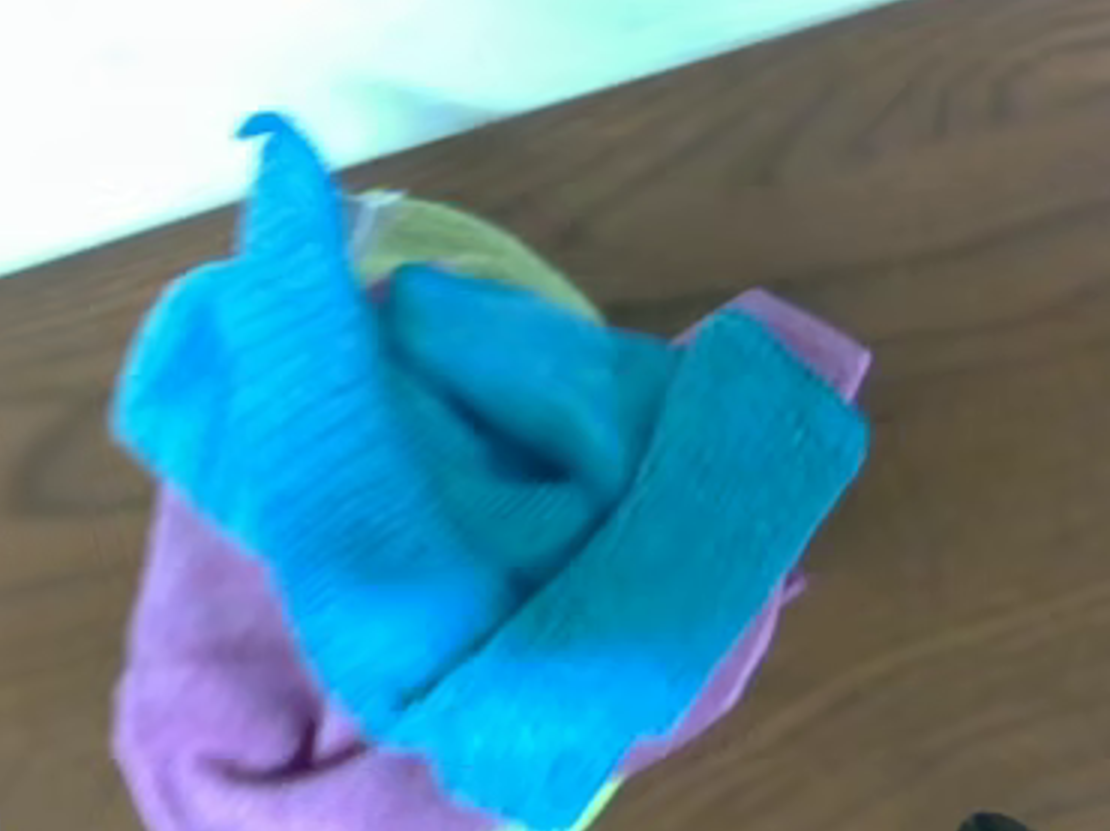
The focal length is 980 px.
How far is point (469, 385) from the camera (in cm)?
20.9
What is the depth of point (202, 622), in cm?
25.2
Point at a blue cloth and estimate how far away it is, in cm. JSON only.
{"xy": [523, 490], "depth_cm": 20.1}
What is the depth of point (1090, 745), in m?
0.267
